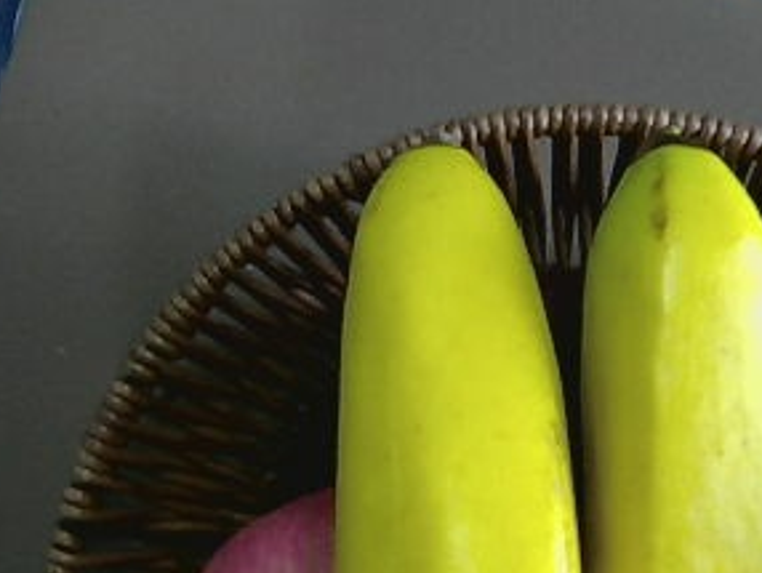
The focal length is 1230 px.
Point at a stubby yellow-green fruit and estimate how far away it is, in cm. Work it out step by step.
Position in the image: (456, 531)
Endpoints: (337, 513), (574, 507)
Span in pixels = sqrt((574 - 337)^2 + (513 - 507)^2) = 237 px
Physical span ≈ 3.8 cm
Depth = focal length * physical span / span in pixels = 1230 * 3.8 / 237 = 19.7 cm
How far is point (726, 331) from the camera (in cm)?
19.7
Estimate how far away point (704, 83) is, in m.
0.307
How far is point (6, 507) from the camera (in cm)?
30.4
